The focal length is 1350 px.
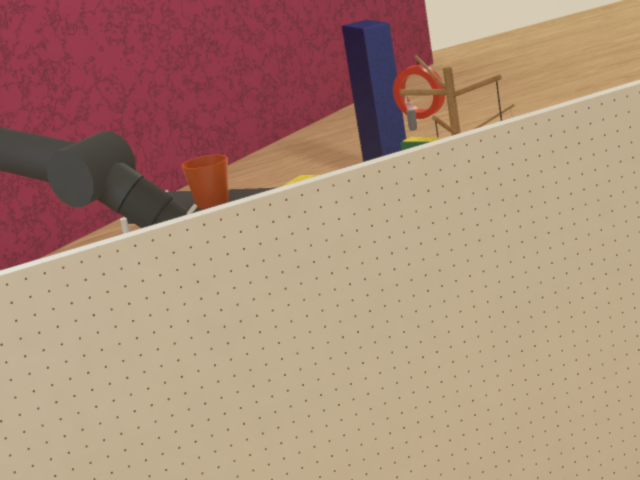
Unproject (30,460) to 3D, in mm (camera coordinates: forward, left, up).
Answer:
(1837, 393, -299)

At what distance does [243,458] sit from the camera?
1.989 m

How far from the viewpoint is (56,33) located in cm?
524.0

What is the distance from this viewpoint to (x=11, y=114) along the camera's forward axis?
5079 mm

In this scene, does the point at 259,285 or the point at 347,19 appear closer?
the point at 259,285

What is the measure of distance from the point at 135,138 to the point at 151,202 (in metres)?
3.690

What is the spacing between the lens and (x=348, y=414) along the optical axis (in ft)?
6.751

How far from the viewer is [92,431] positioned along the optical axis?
1870 millimetres

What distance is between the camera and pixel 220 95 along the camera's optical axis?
19.855 ft

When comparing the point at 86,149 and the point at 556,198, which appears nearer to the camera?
the point at 86,149

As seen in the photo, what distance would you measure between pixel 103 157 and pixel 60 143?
92 millimetres

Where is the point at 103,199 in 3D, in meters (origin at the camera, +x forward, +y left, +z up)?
(2.003, 0.321, 0.060)

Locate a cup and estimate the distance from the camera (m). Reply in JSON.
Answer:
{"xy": [207, 180], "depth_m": 2.457}

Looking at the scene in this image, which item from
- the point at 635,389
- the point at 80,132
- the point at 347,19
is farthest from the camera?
the point at 347,19

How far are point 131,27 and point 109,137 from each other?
3647 mm

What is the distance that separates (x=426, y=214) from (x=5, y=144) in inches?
25.94

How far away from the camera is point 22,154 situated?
81.34 inches

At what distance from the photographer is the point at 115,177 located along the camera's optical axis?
78.44 inches
